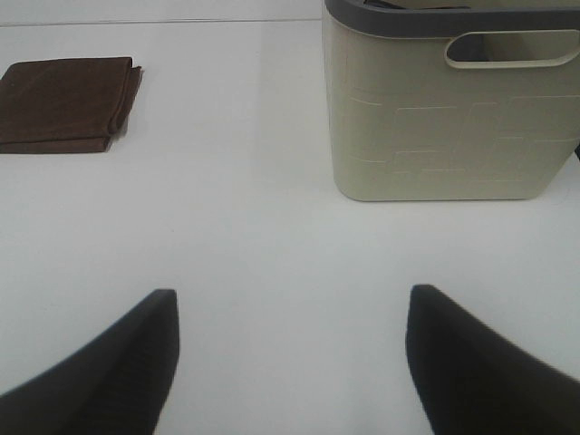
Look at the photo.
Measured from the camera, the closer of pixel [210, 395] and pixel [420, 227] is pixel [210, 395].
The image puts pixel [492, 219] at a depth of 0.444 meters.
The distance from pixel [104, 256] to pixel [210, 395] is 0.169 meters.
